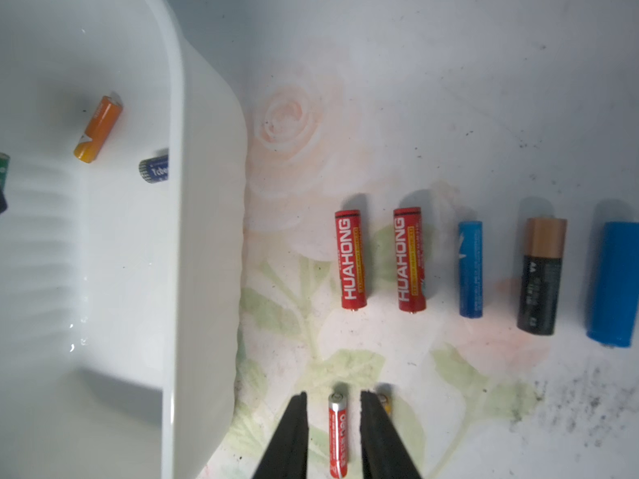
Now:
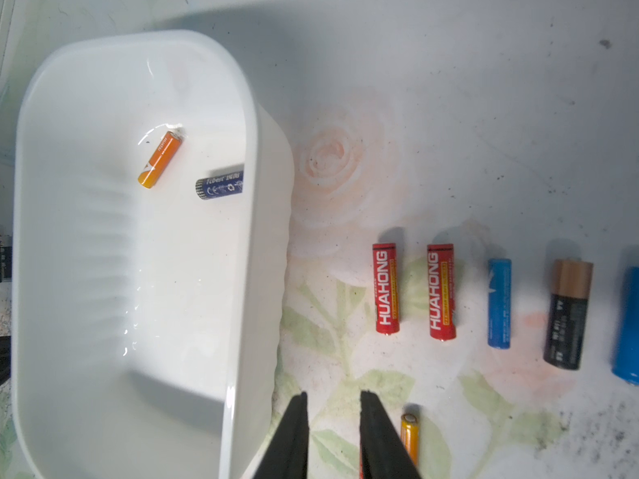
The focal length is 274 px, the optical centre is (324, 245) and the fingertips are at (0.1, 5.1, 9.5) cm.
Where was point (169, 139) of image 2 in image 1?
[106, 105]
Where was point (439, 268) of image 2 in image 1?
[405, 234]
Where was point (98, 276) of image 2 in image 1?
[35, 265]
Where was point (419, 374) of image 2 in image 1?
[389, 351]
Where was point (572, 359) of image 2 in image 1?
[546, 324]
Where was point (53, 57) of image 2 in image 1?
out of view
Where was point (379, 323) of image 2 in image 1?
[344, 298]
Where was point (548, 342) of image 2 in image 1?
[522, 307]
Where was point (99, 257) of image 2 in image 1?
[36, 242]
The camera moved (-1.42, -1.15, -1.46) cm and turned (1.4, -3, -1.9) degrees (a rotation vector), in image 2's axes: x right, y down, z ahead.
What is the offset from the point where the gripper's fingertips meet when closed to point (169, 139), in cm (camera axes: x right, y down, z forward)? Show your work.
Match in image 1: (106, 105)
Lens distortion: small
Without the rotation = (106, 105) rotated by (-1.4, 3, 1.9) degrees = (135, 112)
Disparity in x = 135 − 169 = -34 px
Pixels from centre = 135 − 324 = -189 px
Depth = (focal length × move right − pixels from centre × move ahead) / disparity = (274 × (-1.42) − (-189) × (-1.46)) / (-34) = (-389.08 − 275.94) / (-34) = -665.02 / (-34) = 19.6 cm
Right of the camera ≈ -11.1 cm
Down from the camera ≈ -7.1 cm
Offset = (right, down, depth) − fingertips = (-11.1, -7.1, 19.6) − (0.1, 5.1, 9.5) = (-11.2, -12.2, 10.1) cm
Between the fingers? no
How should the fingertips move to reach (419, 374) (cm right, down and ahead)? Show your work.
Match in image 1: (389, 351)
Lens distortion: small
Without the rotation = (389, 351) rotated by (-1.4, 3, 1.9) degrees = (401, 363)
Disparity in x = 401 − 419 = -18 px
Pixels from centre = 401 − 324 = 77 px
Depth = (focal length × move right − pixels from centre × move ahead) / disparity = (274 × (-1.42) − 77 × (-1.46)) / (-18) = (-389.08 − (-112.42)) / (-18) = -276.66 / (-18) = 15.4 cm
Right of the camera ≈ 5.3 cm
Down from the camera ≈ 6.7 cm
Offset = (right, down, depth) − fingertips = (5.3, 6.7, 15.4) − (0.1, 5.1, 9.5) = (5.2, 1.6, 5.9) cm
Between the fingers? no
